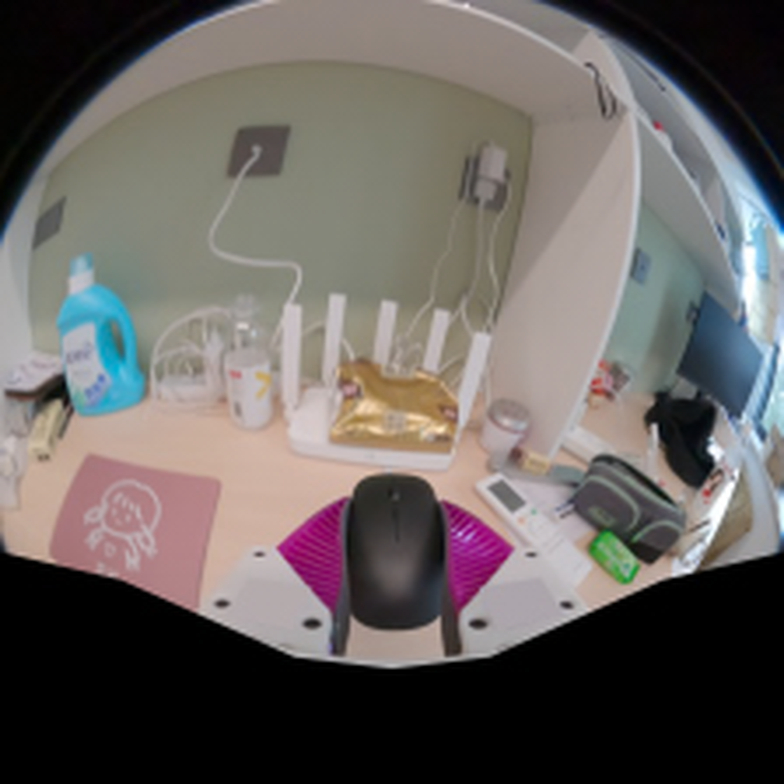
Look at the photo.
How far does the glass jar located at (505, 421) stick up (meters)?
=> 0.073 m
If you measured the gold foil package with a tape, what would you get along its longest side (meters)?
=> 0.139 m
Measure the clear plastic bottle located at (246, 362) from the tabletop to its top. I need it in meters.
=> 0.178 m
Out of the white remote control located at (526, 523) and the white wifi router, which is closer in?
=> the white remote control
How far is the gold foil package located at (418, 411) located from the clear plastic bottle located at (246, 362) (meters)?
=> 0.225 m
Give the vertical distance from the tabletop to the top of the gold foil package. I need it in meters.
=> 0.119 m
